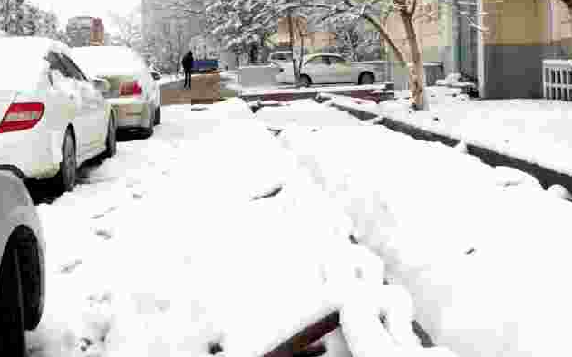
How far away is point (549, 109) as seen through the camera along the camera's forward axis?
17.5 m

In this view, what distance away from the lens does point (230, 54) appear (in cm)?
7725

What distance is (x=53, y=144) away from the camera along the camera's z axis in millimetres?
7991

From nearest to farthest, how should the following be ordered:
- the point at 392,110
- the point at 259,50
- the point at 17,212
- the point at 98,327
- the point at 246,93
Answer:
the point at 17,212
the point at 98,327
the point at 392,110
the point at 246,93
the point at 259,50

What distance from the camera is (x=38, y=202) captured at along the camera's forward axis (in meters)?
8.27

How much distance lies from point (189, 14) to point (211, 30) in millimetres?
2307

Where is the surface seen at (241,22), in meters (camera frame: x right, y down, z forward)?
(-2.90, -10.21, 54.47)

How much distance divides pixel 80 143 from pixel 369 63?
96.6 ft

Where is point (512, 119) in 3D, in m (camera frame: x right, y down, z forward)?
(4.02, -1.06, 15.27)

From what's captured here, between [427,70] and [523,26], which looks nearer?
[523,26]

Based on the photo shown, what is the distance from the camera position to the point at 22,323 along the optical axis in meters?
3.14

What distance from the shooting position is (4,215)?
3.14 metres

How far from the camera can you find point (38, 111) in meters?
7.67

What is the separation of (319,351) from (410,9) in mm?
14966

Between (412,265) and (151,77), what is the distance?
40.1 feet

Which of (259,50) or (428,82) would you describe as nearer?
(428,82)

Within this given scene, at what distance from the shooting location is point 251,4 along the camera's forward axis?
809 inches

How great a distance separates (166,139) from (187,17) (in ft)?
153

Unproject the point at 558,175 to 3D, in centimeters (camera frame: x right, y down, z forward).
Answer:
(218, -3, 692)

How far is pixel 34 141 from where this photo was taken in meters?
7.62

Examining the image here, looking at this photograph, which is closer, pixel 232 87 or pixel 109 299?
pixel 109 299

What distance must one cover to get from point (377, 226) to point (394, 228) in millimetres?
244

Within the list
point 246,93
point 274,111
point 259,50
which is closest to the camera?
point 274,111
